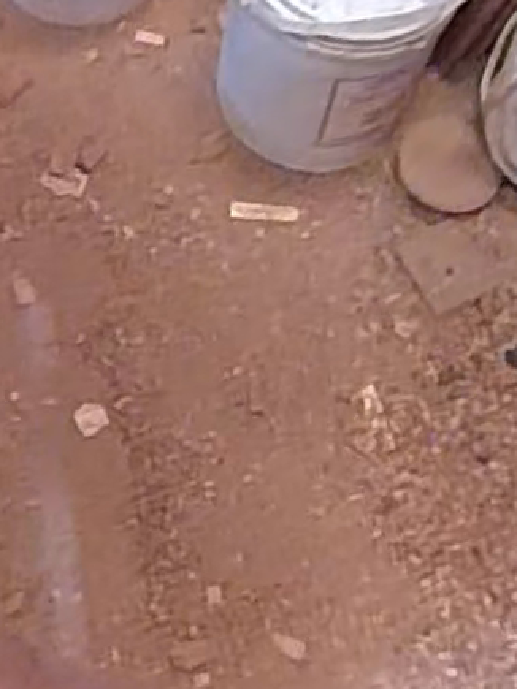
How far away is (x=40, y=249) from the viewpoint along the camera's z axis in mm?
983

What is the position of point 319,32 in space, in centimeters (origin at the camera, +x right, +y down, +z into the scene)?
(4.4, -23.0, 84.3)

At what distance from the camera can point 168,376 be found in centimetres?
95.0

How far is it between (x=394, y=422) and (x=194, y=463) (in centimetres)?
17.5

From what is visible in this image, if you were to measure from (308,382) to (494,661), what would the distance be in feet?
0.89

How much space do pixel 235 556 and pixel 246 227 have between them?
302mm

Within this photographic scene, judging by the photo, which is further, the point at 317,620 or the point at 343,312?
the point at 343,312

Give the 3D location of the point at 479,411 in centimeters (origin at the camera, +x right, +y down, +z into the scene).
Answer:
(18.7, 5.8, 96.7)

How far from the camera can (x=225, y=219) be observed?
3.346ft

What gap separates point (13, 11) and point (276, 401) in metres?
0.46

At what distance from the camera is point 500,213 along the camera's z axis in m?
1.04

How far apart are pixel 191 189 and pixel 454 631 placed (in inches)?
17.74

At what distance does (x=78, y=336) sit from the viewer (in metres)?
0.95

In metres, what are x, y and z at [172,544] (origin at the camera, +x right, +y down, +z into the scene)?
(-0.071, 0.163, 0.900)

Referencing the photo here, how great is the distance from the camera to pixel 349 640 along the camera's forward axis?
35.02 inches

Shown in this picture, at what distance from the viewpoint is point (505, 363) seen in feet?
3.21

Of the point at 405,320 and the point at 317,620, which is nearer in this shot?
the point at 317,620

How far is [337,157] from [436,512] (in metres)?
0.33

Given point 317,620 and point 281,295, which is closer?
point 317,620

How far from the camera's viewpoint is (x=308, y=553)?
911 millimetres

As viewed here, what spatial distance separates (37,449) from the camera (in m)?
0.92
